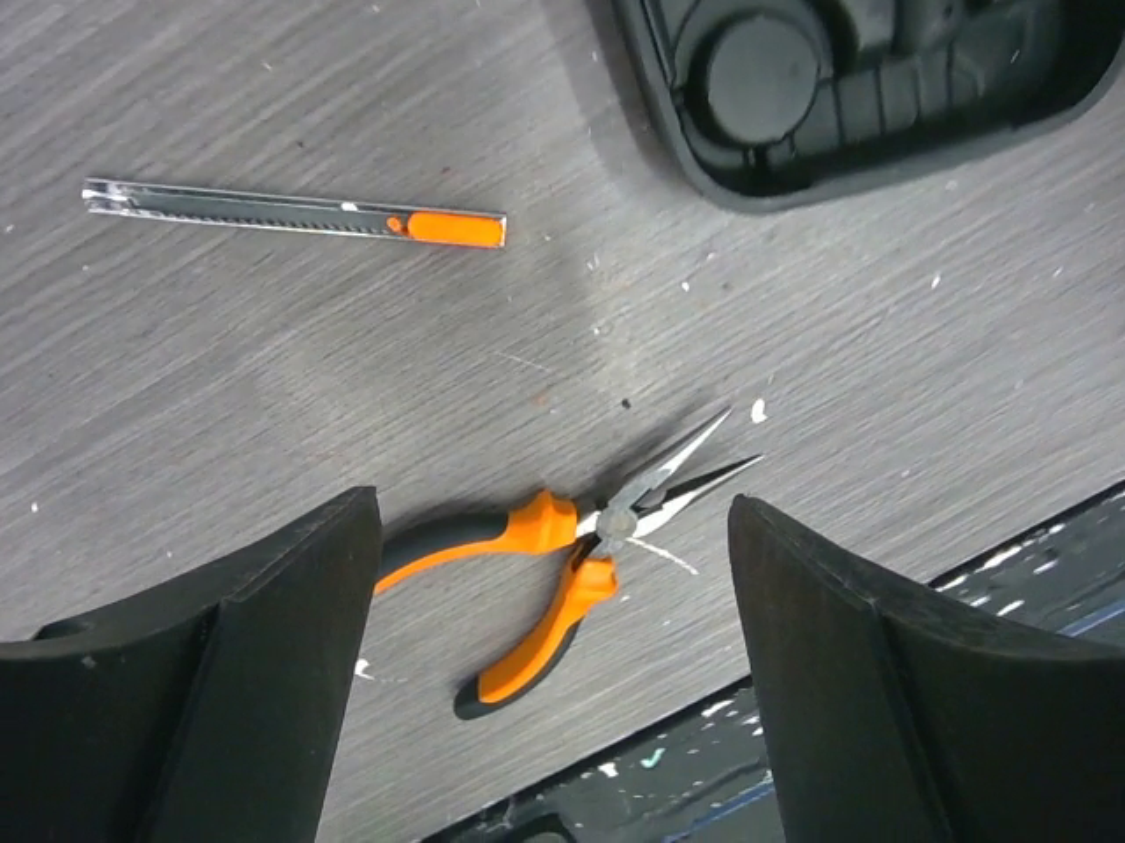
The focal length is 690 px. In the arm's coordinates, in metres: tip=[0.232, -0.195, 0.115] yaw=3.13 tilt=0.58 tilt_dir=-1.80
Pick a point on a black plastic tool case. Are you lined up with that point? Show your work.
Black plastic tool case: pixel (786, 104)
Spot straight below the gripper: (515, 384)
Error right in the image: about 0.079 m
Error up in the image: about 0.091 m
Image right, in the arm's axes = (cos(yaw), sin(yaw)) = (cos(3.13), sin(3.13)) = (-1.000, 0.012)
Image up, in the arm's axes = (-sin(yaw), cos(yaw)) = (-0.012, -1.000)
Move = error right * image right + error up * image up = 0.079 * (-1.000, 0.012) + 0.091 * (-0.012, -1.000) = (-0.080, -0.090) m
Target = tip + move = (0.232, -0.195) + (-0.080, -0.090) = (0.152, -0.285) m
Length of the move = sqrt((-0.080)^2 + (-0.090)^2) = 0.120 m
Lined up (within 0.02 m)? 0.120 >= 0.02, so no
